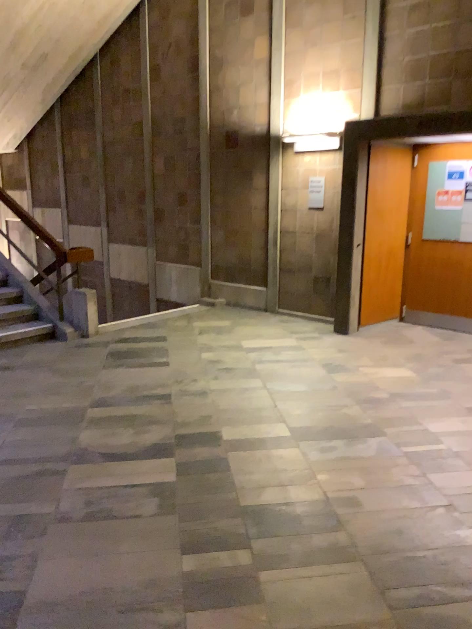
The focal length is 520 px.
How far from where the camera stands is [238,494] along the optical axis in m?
2.69

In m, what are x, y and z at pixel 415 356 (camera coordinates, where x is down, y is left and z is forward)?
(0.46, -1.71, 4.95)

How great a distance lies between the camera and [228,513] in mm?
2527

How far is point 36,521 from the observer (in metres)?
2.46

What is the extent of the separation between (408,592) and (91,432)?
2.12 metres

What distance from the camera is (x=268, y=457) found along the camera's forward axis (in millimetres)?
3078

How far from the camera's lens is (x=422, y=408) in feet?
12.4

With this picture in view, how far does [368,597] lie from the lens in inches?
78.9

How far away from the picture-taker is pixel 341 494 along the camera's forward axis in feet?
8.82

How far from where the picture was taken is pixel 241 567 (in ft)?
7.07

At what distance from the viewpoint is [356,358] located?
4.85 metres

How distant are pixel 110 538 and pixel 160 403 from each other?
5.19 ft

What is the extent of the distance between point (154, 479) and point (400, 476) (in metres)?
1.34

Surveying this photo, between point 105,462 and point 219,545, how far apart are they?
100 cm

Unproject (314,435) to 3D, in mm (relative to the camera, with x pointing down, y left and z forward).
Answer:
(820, -513, 3361)

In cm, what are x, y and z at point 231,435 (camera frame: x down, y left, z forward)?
(82, 3, 338)

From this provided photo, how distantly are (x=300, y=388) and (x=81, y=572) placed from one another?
2.37m
